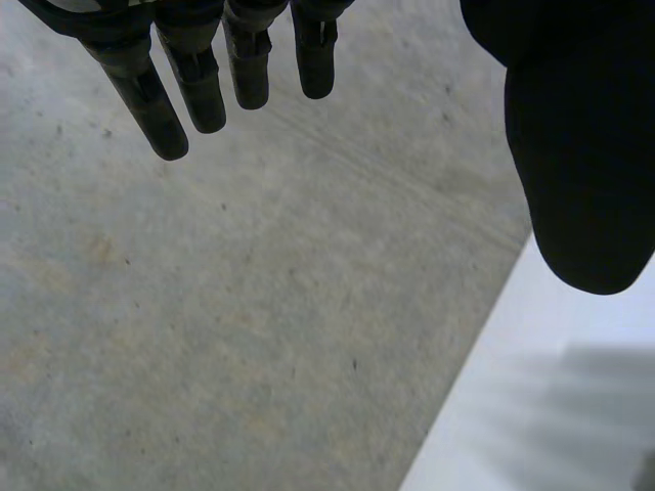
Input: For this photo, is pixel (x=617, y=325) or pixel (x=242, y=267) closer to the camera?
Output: pixel (x=617, y=325)
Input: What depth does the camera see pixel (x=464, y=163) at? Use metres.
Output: 0.478
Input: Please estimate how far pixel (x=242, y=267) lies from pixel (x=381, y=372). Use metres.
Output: 0.190
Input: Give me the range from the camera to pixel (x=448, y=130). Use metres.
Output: 0.486
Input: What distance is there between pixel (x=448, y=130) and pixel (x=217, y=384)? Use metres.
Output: 0.395
